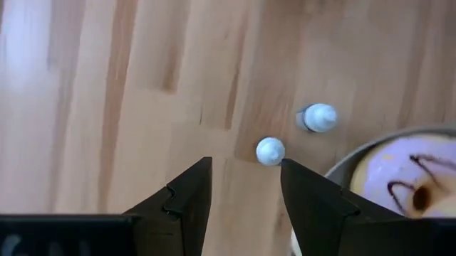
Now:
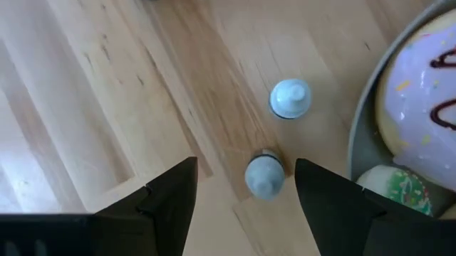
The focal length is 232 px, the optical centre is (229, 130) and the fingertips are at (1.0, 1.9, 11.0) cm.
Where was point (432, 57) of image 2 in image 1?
[413, 153]
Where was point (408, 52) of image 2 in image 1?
[404, 142]
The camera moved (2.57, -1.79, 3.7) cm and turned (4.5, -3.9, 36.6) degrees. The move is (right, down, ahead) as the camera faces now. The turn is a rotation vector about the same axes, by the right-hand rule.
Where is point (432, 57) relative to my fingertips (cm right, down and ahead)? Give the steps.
Same point in image 1: (413, 153)
Lens distortion: small, but the shift is too small to rely on once the turn is undone
Estimated depth ≈ 9.3 cm
Right of the camera = (x - centre x) × depth / focal length = (432 - 229) × 9.3 / 232 = 8.1 cm
Down from the camera = (y - centre y) × depth / focal length = (57 - 130) × 9.3 / 232 = -2.9 cm
From the fingertips = (right, down, depth) - fingertips = (8.1, -2.9, 9.3) - (1.0, 1.9, 11.0) = (7.1, -4.8, -1.7) cm
Between the fingers? no
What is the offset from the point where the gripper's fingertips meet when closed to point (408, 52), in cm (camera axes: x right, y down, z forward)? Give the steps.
Same point in image 1: (404, 142)
Lens distortion: small
Without the rotation = (404, 142) rotated by (-4.5, 3.9, -36.6) degrees = (403, 44)
Shift in y = 44 - 52 = -8 px, too small to triangulate
Estimated depth ≈ 9.8 cm
Right of the camera = (x - centre x) × depth / focal length = (408 - 229) × 9.8 / 232 = 7.6 cm
Down from the camera = (y - centre y) × depth / focal length = (52 - 130) × 9.8 / 232 = -3.3 cm
From the fingertips = (right, down, depth) - fingertips = (7.6, -3.3, 9.8) - (1.0, 1.9, 11.0) = (6.6, -5.2, -1.2) cm
Between the fingers? no
